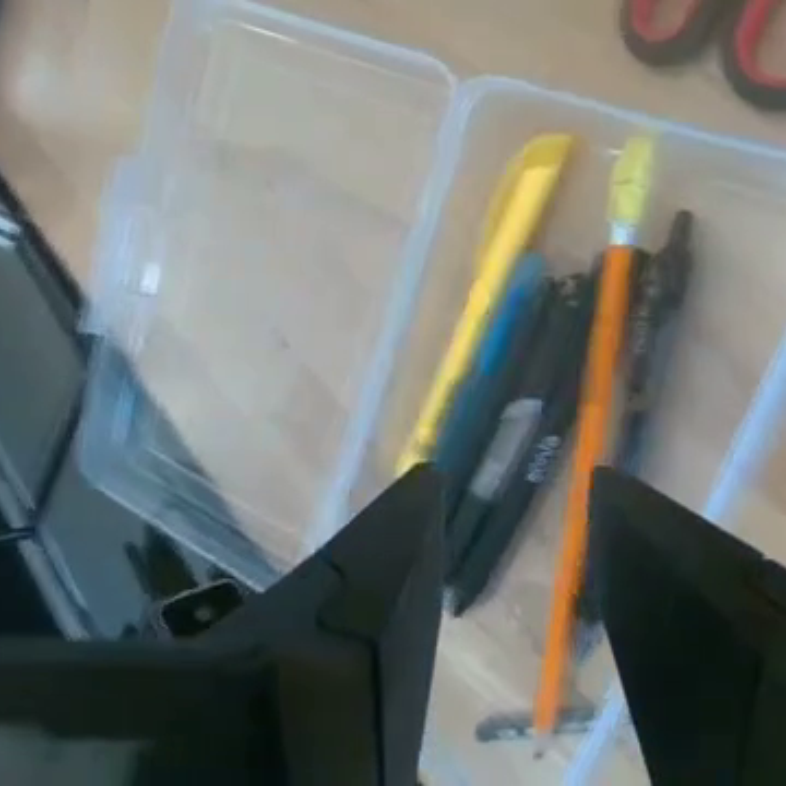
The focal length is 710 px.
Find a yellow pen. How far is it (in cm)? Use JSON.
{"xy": [533, 171], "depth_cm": 22.9}
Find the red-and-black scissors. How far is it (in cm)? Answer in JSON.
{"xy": [664, 42], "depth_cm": 20.7}
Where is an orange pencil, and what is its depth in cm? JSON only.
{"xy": [636, 156], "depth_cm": 20.0}
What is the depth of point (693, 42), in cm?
20.3
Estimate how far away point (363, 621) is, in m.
0.062
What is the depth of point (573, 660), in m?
0.221
